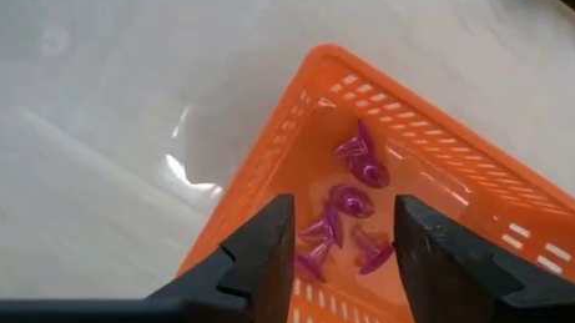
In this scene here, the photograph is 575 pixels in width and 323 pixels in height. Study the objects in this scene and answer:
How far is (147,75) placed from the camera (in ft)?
0.65

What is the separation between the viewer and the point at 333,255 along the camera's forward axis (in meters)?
0.21

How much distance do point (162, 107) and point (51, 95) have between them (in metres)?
0.05

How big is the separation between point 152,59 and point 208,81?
2.8cm

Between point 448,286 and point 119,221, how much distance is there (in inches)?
6.96

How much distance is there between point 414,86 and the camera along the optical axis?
0.670ft

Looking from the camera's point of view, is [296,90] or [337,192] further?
[337,192]

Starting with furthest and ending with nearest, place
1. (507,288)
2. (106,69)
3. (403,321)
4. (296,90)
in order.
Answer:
(403,321) > (106,69) > (296,90) > (507,288)

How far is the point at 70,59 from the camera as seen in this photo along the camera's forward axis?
19.7 cm

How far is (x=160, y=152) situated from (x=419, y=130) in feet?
0.41

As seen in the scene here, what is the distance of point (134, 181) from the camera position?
207 mm

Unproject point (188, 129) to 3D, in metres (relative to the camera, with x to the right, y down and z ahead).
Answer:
(-0.048, -0.016, 0.204)

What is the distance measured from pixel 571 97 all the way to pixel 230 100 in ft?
0.60

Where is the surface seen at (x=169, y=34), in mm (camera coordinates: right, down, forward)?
(-56, -61, 196)

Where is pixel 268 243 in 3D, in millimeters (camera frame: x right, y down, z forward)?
(-3, 15, 77)

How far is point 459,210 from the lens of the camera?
0.700 feet

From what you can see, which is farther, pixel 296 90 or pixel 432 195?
pixel 432 195

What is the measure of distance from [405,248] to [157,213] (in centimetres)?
14.7

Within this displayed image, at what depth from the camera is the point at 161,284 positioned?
215 millimetres

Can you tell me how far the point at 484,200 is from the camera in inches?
8.31

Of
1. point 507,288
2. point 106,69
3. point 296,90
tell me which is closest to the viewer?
point 507,288

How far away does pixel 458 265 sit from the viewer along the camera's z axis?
7.0 cm
